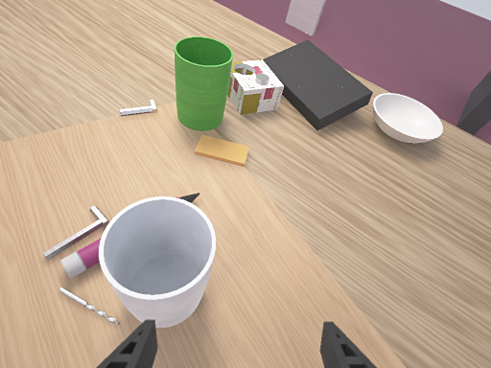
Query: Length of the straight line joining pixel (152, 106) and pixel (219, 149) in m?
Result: 0.108 metres
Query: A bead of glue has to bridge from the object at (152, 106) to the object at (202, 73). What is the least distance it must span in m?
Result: 0.024 metres
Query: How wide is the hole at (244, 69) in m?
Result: 0.031 metres
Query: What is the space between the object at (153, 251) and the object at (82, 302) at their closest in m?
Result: 0.010 metres
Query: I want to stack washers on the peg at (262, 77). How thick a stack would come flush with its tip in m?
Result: 0.006 metres
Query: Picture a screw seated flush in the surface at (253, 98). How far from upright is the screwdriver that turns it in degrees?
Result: 90°
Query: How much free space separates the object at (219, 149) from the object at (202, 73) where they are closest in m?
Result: 0.012 metres
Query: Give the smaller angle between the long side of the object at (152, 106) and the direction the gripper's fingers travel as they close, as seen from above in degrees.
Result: 24°
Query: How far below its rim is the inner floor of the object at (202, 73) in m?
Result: 0.086 metres
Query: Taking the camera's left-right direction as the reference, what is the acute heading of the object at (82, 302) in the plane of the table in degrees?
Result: 25°
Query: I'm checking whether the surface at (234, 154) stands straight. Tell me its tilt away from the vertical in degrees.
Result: 90°
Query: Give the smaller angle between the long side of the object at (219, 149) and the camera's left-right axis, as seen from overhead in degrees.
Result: 11°
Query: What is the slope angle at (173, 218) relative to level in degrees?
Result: 89°
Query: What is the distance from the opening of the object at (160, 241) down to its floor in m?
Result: 0.082 metres
